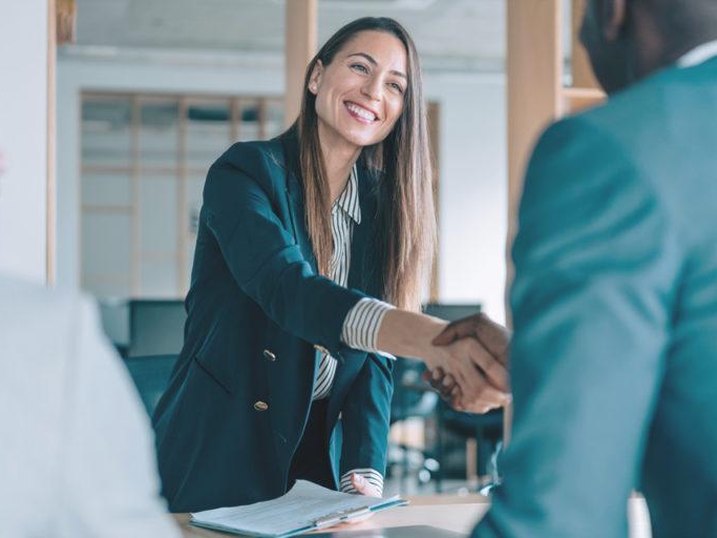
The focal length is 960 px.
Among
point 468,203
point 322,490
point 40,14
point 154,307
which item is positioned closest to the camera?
point 322,490

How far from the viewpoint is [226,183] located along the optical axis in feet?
5.67

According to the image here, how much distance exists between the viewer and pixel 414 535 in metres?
1.39

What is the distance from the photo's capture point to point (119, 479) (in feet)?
2.36

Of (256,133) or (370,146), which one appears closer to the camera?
(370,146)

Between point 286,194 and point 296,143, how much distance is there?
17 centimetres

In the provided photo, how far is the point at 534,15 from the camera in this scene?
11.2 ft

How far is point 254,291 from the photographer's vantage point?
1575 millimetres

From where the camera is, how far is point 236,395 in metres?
1.79

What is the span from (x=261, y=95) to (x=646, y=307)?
1018 centimetres

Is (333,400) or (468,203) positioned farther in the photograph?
(468,203)

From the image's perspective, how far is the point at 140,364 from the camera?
2.08 meters

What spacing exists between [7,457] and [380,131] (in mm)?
1415

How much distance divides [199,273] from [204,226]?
91 mm

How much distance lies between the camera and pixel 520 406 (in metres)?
0.75

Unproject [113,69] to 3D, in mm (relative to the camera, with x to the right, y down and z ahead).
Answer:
(-2563, -2085, 10133)

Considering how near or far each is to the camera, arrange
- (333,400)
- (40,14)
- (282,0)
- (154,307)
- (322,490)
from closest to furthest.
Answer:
(322,490), (333,400), (40,14), (154,307), (282,0)

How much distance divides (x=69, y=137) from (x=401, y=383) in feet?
18.5

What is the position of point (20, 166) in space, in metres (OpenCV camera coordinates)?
(-1.00, -0.30, 2.85)

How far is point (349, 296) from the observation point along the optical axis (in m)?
1.41

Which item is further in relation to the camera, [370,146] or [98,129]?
[98,129]

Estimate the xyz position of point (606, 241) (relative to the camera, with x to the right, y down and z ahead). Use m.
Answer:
(0.18, -0.02, 0.71)

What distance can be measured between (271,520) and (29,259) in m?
1.72
